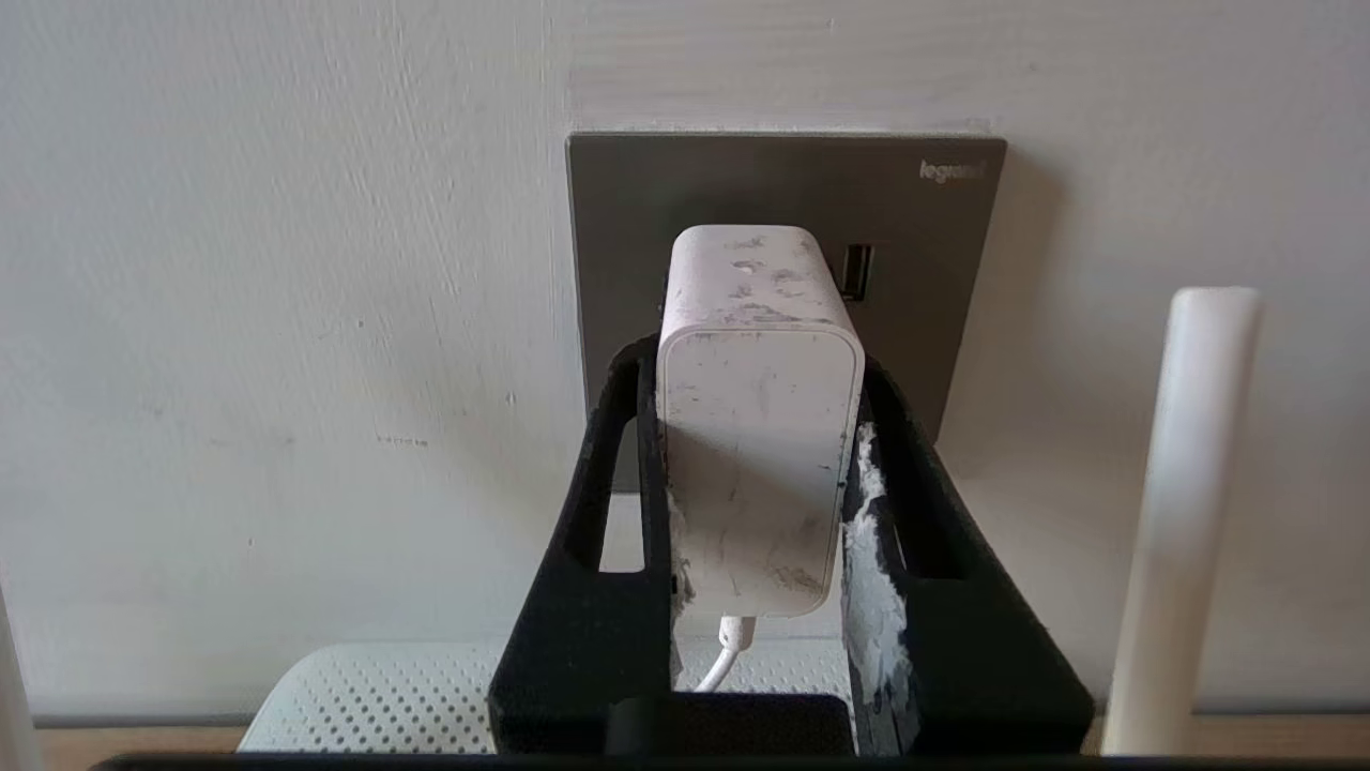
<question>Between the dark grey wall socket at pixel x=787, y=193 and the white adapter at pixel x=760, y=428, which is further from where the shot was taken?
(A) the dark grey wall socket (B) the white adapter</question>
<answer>(A)</answer>
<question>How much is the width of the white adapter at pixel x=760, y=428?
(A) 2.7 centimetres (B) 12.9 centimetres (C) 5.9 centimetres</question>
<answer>(A)</answer>
